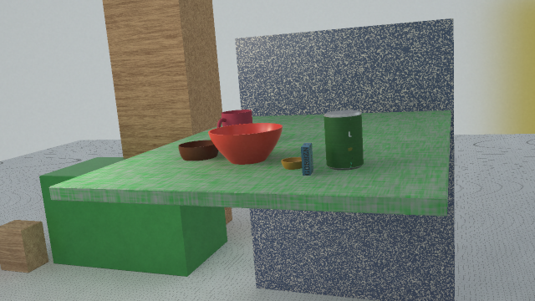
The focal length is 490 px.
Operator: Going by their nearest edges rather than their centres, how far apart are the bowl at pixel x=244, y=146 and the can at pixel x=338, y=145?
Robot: about 0.117 meters
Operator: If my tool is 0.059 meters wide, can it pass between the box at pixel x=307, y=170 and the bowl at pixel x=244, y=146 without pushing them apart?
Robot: yes
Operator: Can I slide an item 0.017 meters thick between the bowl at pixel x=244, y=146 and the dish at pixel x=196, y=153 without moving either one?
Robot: yes
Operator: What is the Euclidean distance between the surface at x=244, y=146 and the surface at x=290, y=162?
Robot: about 0.112 meters
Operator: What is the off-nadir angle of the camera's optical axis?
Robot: about 79 deg
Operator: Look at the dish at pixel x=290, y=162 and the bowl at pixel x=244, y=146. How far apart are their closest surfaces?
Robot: about 0.053 meters
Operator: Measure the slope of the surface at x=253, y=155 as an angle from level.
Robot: about 52 deg
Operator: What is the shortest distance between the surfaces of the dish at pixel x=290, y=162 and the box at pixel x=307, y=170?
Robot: about 0.019 meters
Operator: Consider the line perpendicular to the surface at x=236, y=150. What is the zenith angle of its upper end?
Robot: about 58 deg
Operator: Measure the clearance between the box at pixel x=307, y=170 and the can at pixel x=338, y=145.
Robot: about 0.031 meters
